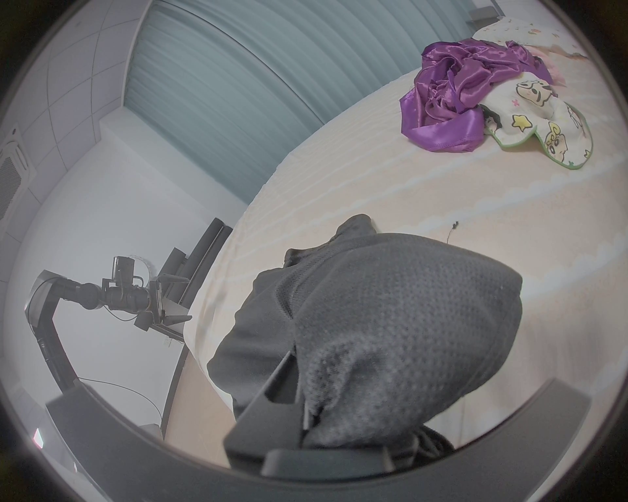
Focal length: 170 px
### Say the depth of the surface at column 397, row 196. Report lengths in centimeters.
18.7 centimeters

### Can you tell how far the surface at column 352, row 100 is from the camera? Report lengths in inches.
41.7 inches

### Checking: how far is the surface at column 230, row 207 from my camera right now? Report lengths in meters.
2.219 meters

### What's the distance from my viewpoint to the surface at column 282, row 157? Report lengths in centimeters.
165.8 centimeters

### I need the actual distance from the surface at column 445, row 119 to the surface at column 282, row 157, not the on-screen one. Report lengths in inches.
70.8 inches

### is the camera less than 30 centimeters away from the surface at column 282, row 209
No

